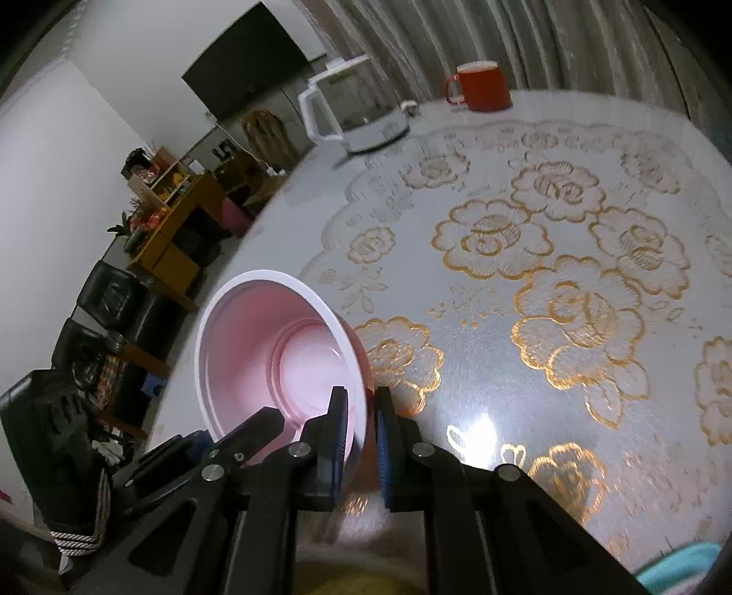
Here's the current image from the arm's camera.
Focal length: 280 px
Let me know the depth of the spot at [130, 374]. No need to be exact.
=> 177 cm
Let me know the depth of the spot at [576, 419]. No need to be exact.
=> 13 cm
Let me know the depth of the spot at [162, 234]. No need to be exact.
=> 206 cm
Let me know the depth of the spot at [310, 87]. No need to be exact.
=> 34 cm
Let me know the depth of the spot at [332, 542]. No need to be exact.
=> 15 cm
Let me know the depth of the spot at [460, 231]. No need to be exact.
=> 25 cm
